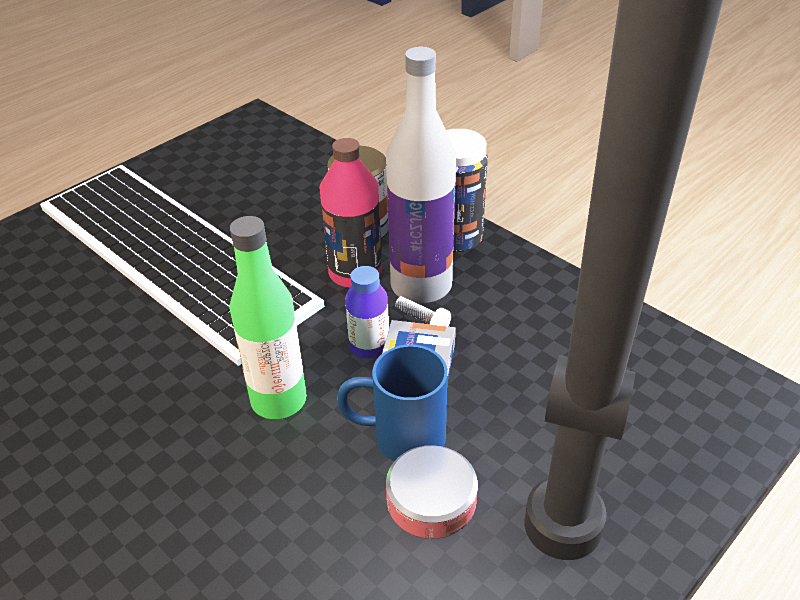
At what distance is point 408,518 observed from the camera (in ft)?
2.418

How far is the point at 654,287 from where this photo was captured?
1.971 m

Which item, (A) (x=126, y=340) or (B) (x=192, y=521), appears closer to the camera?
(B) (x=192, y=521)

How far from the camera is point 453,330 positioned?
2.999ft

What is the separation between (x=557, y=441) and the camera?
2.184ft

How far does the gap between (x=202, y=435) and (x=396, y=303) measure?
0.266 m

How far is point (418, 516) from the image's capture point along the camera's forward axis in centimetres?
73.3

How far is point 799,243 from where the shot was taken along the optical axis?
2082 mm

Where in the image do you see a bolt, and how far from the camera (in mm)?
[423,312], 944 mm

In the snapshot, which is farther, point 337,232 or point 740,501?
point 337,232

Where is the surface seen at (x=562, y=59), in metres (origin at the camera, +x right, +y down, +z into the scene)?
(0.562, -0.831, 2.840)

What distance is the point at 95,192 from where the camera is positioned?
1146 millimetres

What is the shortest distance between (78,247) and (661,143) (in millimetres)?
882

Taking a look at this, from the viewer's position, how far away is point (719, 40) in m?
2.923

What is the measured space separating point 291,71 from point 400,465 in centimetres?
227.9

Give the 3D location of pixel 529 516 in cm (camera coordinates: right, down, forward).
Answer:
(11.6, 19.3, 73.3)

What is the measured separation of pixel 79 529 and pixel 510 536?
40.1 cm

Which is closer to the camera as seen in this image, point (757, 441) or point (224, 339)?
point (757, 441)
